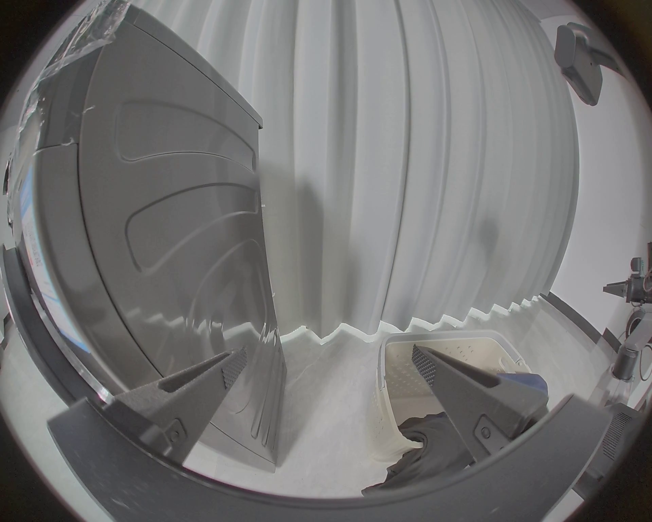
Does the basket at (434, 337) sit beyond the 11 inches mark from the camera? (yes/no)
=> Yes.
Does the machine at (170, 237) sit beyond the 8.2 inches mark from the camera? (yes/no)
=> No.
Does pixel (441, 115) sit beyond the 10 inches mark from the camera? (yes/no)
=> Yes.
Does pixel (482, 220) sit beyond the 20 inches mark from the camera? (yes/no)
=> Yes.
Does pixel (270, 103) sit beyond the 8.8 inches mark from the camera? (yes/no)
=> Yes.
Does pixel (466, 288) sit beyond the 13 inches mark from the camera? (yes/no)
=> Yes.
